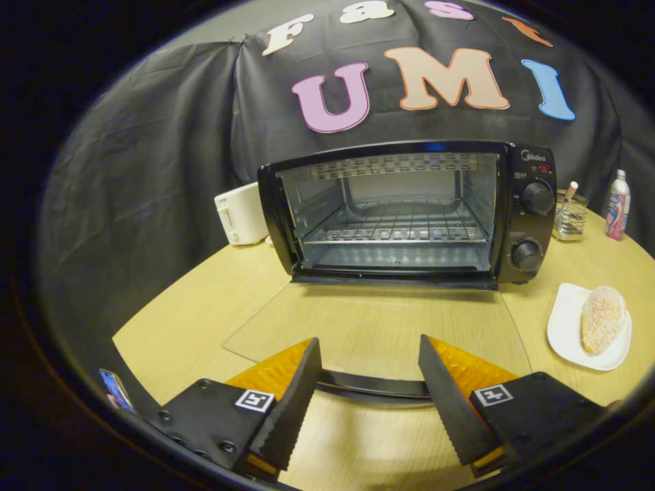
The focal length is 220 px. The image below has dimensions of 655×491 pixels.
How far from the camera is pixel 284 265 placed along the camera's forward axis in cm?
31.7

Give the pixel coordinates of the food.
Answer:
[603,318]

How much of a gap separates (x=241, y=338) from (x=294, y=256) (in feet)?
0.477

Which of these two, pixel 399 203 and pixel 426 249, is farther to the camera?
pixel 399 203

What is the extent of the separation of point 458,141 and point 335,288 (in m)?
0.253

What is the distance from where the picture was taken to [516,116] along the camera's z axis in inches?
14.56

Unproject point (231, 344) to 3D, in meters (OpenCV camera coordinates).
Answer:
(-0.127, 0.136, 0.237)

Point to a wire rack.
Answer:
(400, 229)

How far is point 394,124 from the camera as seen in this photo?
1.883ft

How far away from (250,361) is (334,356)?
0.322 feet

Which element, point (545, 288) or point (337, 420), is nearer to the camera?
point (337, 420)

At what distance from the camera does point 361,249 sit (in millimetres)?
312

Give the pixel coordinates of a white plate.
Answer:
(568, 326)

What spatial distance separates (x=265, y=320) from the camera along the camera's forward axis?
0.270m

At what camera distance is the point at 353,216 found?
1.453ft

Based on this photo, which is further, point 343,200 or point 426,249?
point 343,200

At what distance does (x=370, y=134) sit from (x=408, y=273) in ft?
1.914

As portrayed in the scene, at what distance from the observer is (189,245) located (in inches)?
30.67

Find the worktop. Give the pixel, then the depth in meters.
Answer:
(203,307), 0.334 meters

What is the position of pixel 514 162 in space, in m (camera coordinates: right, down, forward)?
(0.161, -0.091, 0.135)

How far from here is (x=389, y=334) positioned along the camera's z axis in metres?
0.203
